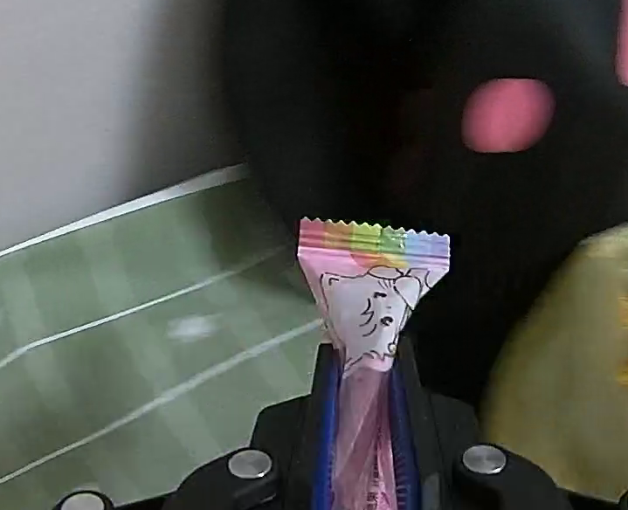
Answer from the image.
the pink candy wrapper @ (373,426) depth estimate = 10.7 centimeters
the yellowish trash bag @ (548,365) z-depth = 21.7 centimeters
the point at (46,448) distance from lens = 21.7 centimeters
spatial distance the pink candy wrapper @ (373,426) to the yellowish trash bag @ (548,365) = 14.2 centimeters
farther object (the point at (80,55) | the point at (304,243)) = the point at (80,55)
the point at (79,498) distance to camera = 7.2 centimeters
the point at (278,178) to the point at (80,55) straight line = 10.2 centimeters
